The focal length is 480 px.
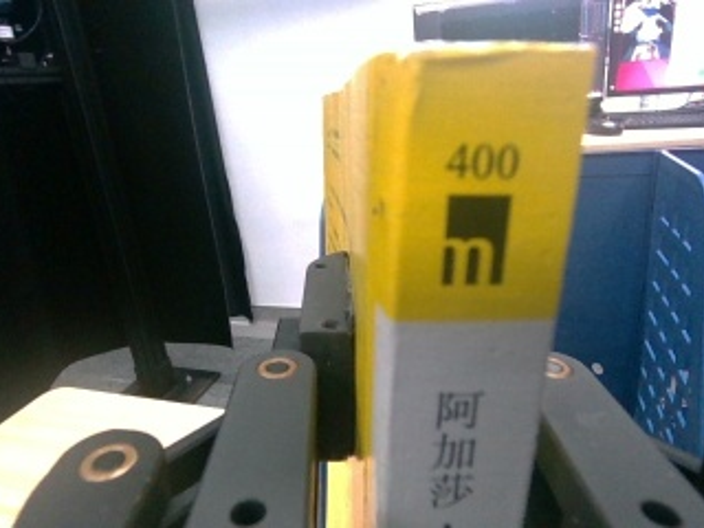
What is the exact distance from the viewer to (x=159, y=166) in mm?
1426

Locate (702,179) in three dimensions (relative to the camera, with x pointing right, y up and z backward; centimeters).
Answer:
(14.2, 3.4, -19.4)

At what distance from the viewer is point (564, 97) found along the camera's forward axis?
1.59 inches

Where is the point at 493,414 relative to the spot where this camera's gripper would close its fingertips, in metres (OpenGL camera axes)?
(0.008, -0.010, 0.061)

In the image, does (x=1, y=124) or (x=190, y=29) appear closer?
(x=1, y=124)

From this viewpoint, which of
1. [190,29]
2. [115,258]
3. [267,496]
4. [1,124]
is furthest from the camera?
[190,29]

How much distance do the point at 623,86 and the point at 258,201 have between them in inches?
53.28

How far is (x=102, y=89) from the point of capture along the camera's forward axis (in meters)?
1.389

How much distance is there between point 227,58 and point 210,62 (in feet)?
0.250

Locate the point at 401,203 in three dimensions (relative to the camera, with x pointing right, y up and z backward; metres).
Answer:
(0.004, 0.005, -0.043)

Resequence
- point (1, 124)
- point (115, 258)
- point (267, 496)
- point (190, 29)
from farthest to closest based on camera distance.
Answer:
point (190, 29) > point (115, 258) > point (1, 124) > point (267, 496)

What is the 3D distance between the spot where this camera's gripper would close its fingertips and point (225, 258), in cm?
194.3

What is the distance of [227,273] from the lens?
2004 mm

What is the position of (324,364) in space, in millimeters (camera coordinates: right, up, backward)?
(-5, -17, -79)

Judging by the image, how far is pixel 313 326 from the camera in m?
0.080

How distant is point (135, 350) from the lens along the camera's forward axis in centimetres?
161.4

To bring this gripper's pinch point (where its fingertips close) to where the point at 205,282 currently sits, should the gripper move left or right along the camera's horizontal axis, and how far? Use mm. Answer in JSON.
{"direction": "left", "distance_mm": 480}

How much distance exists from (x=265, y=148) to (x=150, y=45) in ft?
1.967

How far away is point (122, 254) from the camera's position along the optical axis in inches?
58.39

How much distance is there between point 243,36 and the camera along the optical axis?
1.739 m

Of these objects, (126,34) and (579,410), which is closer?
(579,410)

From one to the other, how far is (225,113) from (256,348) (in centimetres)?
93.7

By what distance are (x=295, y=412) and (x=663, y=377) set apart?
0.244 m

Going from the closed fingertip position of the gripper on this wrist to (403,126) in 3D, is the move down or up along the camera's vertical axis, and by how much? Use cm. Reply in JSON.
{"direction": "up", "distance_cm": 1.8}

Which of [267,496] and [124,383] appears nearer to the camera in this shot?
[267,496]

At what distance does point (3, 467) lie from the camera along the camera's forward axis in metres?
0.477

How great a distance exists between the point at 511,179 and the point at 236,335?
208.2cm
